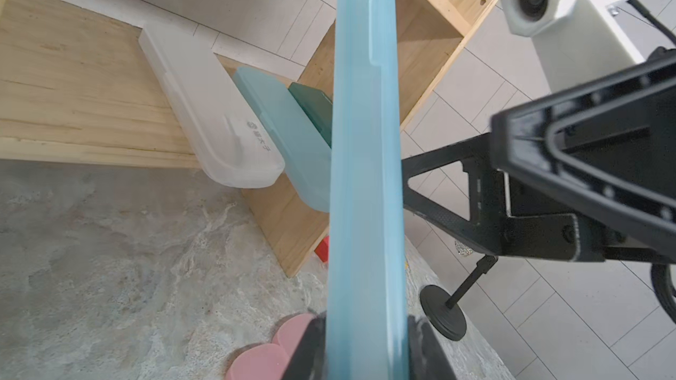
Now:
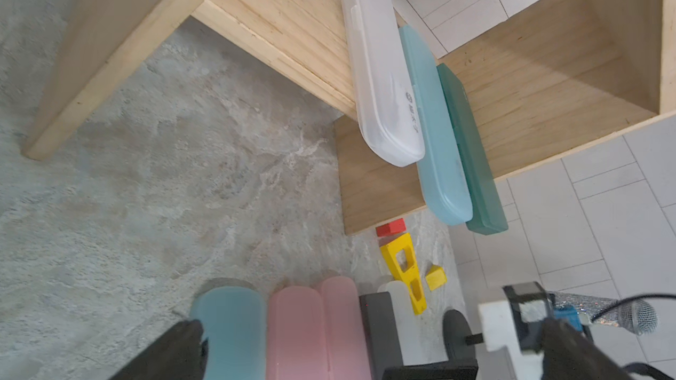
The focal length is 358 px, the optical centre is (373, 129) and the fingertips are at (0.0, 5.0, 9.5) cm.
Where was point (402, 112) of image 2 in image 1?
[246, 141]
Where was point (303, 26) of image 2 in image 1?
[108, 113]
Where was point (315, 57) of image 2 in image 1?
[133, 134]
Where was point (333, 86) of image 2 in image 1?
[162, 150]
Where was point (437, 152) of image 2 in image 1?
[303, 157]
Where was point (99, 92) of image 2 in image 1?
out of view
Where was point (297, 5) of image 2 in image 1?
[97, 98]
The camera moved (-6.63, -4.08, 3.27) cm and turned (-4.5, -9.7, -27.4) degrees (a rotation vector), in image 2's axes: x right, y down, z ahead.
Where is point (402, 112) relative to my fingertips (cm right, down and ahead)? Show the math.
In image 1: (246, 141)
Lens distortion: small
With the camera's turn undone = (246, 141) rotated by (4.5, 9.7, 27.4) degrees = (323, 70)
Parallax in x = 323 - 402 = -79 px
Pixels from centre = 323 - 373 = -50 px
Depth = (focal length * move right - pixels from centre * move ahead) / parallax = (358 * (-6.63) - (-50) * 3.27) / (-79) = (-2373.54 - (-163.5)) / (-79) = -2210.04 / (-79) = 28.0 cm
Right of the camera = (x - centre x) * depth / focal length = (402 - 373) * 28.0 / 358 = 2.3 cm
Down from the camera = (y - centre y) * depth / focal length = (112 - 129) * 28.0 / 358 = -1.3 cm
Offset = (right, down, depth) - fingertips = (2.3, -1.3, 28.0) - (0.0, 5.0, 9.5) = (2.3, -6.3, 18.5) cm
Is that point where the fingertips would close? no
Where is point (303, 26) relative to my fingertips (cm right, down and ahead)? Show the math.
In image 1: (108, 113)
Lens distortion: small
With the camera's turn undone = (108, 113) rotated by (4.5, 9.7, 27.4) degrees = (226, -9)
Parallax in x = 226 - 303 = -77 px
Pixels from centre = 226 - 373 = -147 px
Depth = (focal length * move right - pixels from centre * move ahead) / parallax = (358 * (-6.63) - (-147) * 3.27) / (-77) = (-2373.54 - (-480.69)) / (-77) = -1892.85 / (-77) = 24.6 cm
Right of the camera: about -4.8 cm
Down from the camera: about -6.6 cm
Offset = (right, down, depth) - fingertips = (-4.8, -6.6, 24.6) - (0.0, 5.0, 9.5) = (-4.8, -11.6, 15.1) cm
Is that point where the fingertips would close? no
